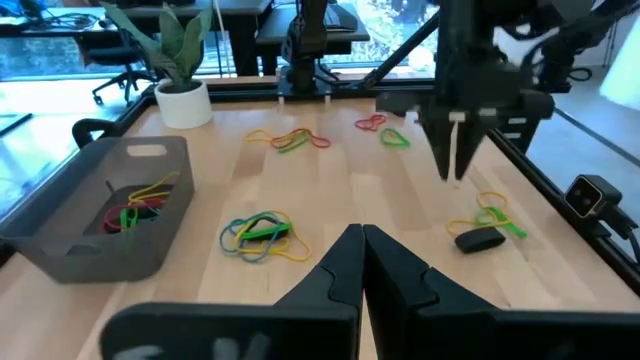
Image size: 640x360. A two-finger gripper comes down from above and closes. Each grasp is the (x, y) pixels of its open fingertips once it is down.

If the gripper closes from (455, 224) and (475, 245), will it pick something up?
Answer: No

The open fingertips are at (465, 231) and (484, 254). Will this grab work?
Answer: Yes

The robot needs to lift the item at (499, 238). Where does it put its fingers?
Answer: [[464, 228], [493, 255]]

